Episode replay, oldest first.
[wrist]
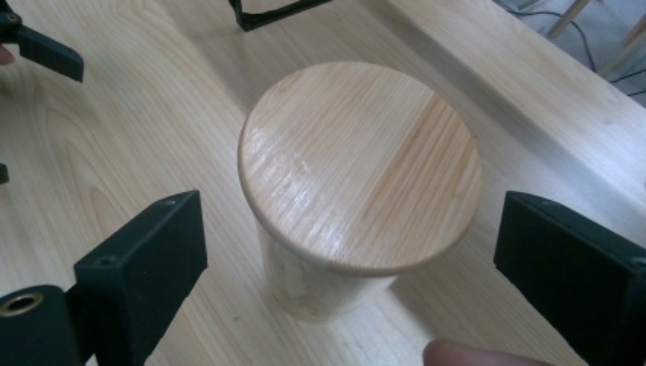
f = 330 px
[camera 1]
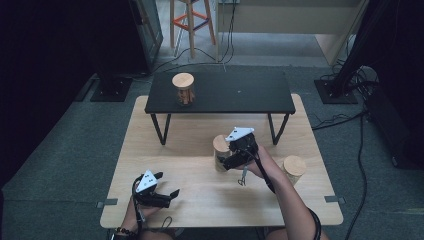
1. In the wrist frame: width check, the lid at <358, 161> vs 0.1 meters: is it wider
Nope
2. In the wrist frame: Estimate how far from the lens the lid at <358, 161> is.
In camera coordinates, the lid at <358, 161> has a depth of 0.100 meters.
